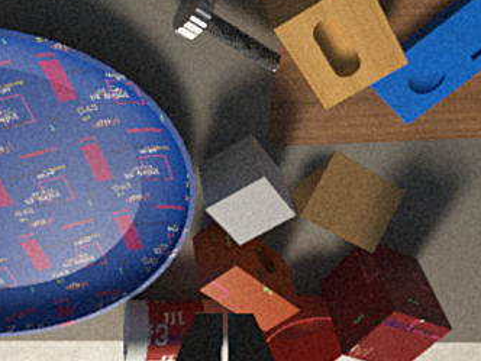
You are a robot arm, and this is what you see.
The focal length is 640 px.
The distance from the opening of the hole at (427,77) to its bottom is 0.4 cm.
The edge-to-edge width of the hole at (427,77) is 2.7 cm.
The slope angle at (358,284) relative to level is 90°.
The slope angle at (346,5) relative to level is 0°.
